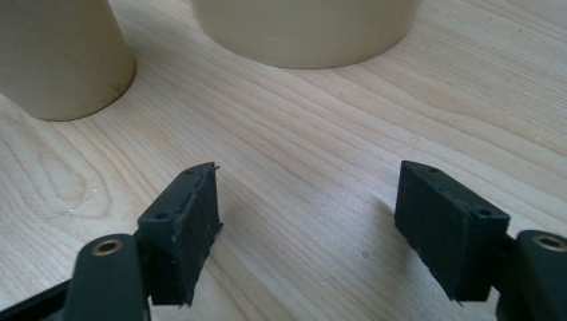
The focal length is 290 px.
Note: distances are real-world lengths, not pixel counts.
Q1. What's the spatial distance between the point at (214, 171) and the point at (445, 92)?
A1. 0.116 meters

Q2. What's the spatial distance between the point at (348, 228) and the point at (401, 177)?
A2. 0.029 meters

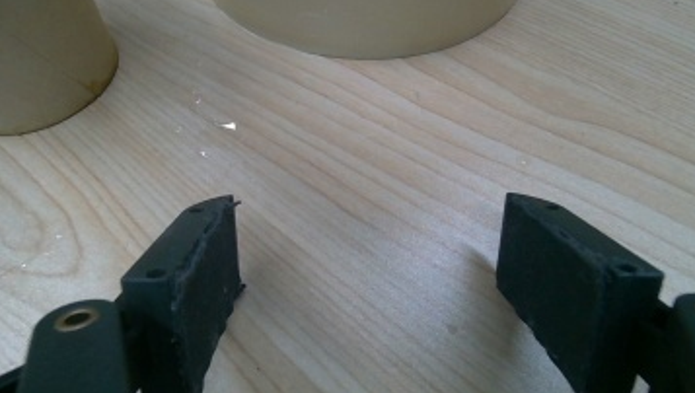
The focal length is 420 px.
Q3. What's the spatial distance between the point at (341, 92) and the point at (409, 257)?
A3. 0.060 meters

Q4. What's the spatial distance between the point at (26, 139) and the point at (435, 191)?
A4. 0.124 meters

